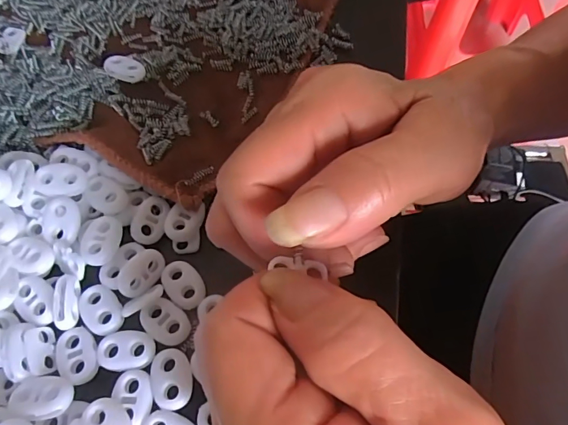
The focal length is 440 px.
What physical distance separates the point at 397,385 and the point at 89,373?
0.419ft

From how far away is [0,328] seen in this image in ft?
0.572

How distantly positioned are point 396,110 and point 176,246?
113 mm

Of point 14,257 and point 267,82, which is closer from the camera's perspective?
point 14,257

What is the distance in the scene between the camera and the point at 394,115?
0.138m

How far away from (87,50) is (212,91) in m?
0.084

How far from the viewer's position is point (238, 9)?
26.9 cm

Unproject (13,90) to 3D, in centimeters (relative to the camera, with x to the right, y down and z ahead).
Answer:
(-14.7, -6.6, 23.7)

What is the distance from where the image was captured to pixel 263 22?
10.40 inches

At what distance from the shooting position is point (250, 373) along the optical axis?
102mm

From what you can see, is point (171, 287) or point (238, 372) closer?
point (238, 372)

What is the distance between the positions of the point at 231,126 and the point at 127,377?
0.423 ft

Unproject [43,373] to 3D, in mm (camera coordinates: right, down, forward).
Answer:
(-93, 62, 169)

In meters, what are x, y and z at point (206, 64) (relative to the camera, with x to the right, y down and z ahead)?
(-0.045, -0.085, 0.250)

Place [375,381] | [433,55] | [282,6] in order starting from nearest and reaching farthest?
[375,381] < [282,6] < [433,55]

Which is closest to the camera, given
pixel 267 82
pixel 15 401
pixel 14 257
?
pixel 15 401

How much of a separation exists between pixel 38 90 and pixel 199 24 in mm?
100

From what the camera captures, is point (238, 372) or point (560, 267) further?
point (560, 267)

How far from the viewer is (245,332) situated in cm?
10.8

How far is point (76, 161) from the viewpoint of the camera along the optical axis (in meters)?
0.207

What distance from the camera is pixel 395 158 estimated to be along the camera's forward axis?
0.401ft

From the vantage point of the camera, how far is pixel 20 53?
25.7 cm

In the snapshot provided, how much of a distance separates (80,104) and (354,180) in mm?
178
